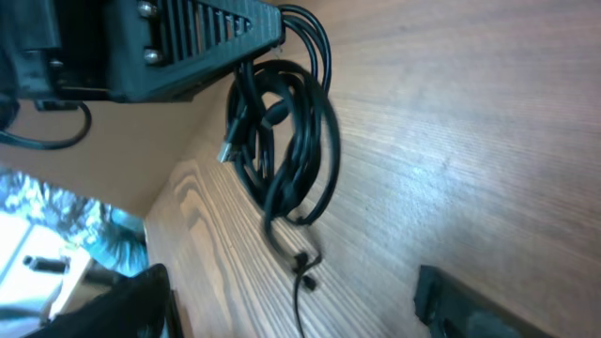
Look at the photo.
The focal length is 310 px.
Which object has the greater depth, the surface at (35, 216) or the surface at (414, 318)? the surface at (35, 216)
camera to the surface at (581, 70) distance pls 21 centimeters
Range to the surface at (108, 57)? 14 centimeters
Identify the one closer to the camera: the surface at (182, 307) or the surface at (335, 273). the surface at (335, 273)
